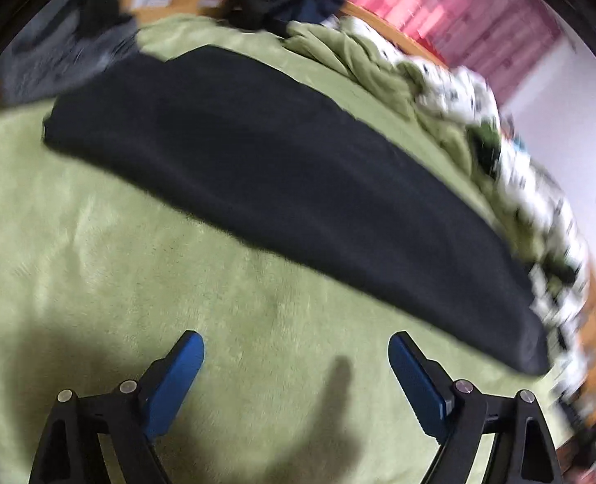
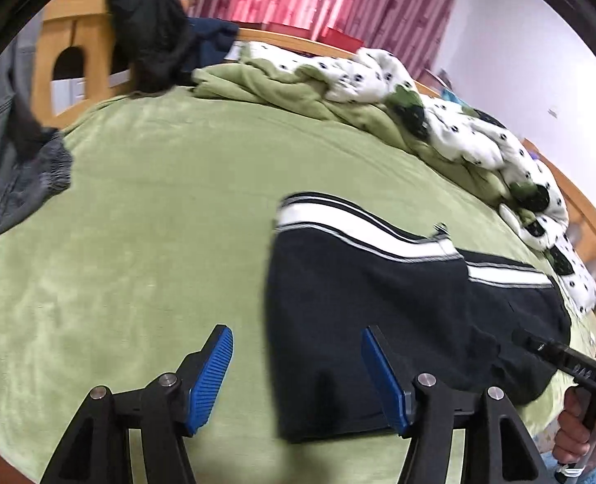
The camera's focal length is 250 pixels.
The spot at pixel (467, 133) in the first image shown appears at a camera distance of 61.9cm.
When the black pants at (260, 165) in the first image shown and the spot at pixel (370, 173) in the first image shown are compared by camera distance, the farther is the spot at pixel (370, 173) in the first image shown.
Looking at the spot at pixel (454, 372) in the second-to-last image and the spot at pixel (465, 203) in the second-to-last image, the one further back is the spot at pixel (465, 203) in the second-to-last image.
